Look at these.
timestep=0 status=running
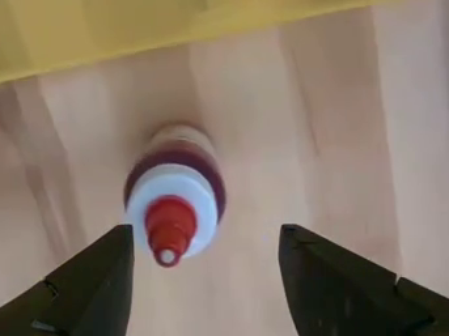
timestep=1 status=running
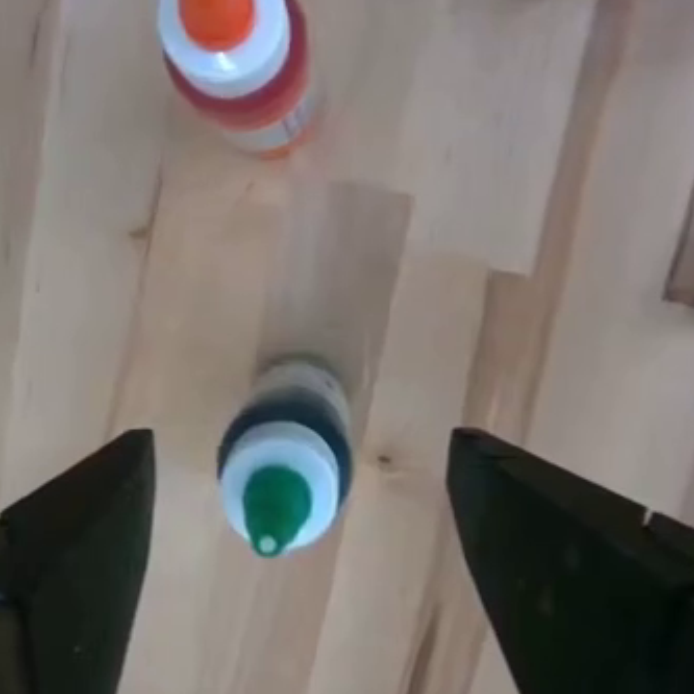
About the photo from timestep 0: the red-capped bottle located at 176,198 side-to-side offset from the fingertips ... 10 mm to the left
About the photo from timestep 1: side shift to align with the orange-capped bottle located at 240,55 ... 13 mm to the left
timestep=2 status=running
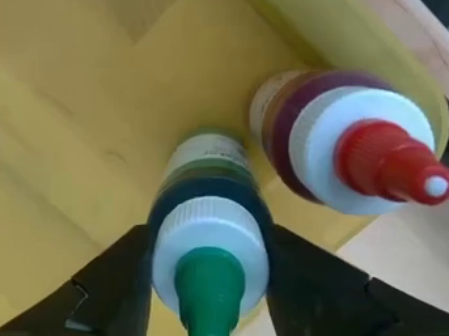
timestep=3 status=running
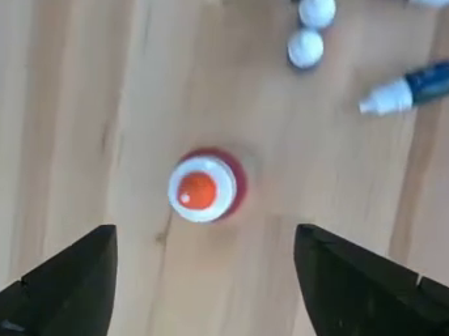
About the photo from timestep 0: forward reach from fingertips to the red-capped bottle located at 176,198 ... 16 mm
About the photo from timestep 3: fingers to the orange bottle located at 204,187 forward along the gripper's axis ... 62 mm
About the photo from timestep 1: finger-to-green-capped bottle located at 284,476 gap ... 41 mm
